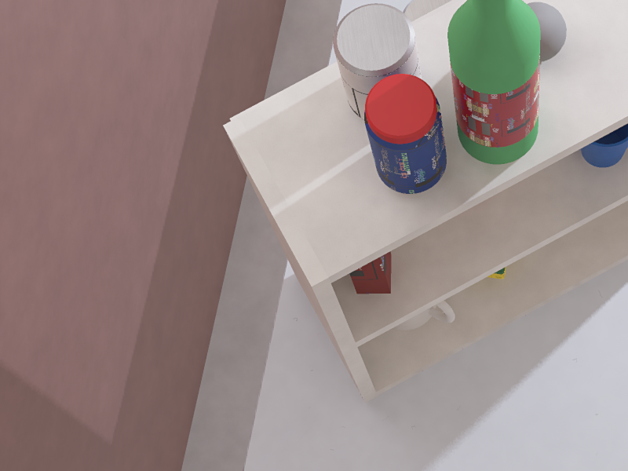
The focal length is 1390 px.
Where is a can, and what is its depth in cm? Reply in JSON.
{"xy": [374, 49], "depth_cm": 123.7}
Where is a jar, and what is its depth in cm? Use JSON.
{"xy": [406, 133], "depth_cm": 118.5}
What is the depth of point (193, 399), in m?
2.392
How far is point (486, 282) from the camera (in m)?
1.727
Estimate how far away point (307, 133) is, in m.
1.340
